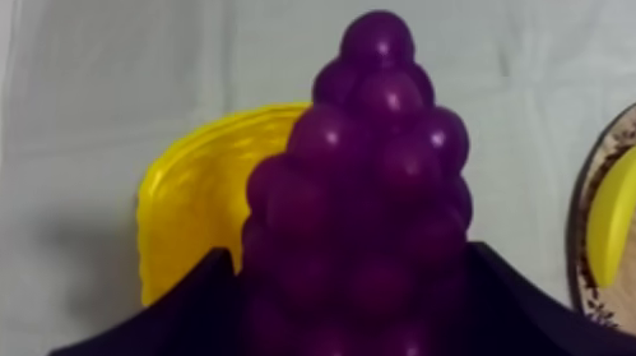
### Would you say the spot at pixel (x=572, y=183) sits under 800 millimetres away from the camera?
yep

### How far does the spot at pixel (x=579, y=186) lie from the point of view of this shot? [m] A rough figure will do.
The spot at pixel (x=579, y=186) sits about 0.40 metres away.

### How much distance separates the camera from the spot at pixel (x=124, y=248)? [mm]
Maybe 416 millimetres.

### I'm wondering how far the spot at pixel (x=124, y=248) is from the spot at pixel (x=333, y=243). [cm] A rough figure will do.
Close to 35 centimetres.

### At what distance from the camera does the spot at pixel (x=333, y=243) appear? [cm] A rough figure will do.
About 11 centimetres.

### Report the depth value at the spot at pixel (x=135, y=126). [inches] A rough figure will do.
Approximately 17 inches.

